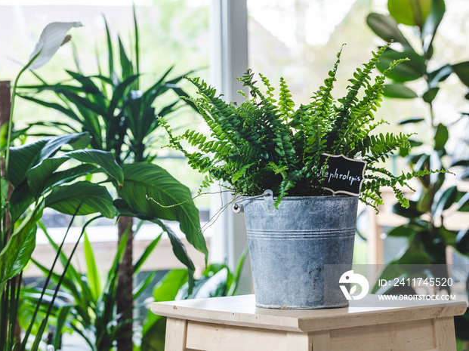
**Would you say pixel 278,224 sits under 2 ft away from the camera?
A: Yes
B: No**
B: No

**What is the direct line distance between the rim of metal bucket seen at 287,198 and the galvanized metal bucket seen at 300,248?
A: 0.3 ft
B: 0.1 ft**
A: 0.3 ft

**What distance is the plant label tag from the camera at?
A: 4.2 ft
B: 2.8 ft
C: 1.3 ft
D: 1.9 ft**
A: 4.2 ft

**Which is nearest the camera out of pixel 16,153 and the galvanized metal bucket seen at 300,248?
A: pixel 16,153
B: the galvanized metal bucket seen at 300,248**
B: the galvanized metal bucket seen at 300,248

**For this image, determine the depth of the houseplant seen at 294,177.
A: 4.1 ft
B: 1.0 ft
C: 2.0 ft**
A: 4.1 ft

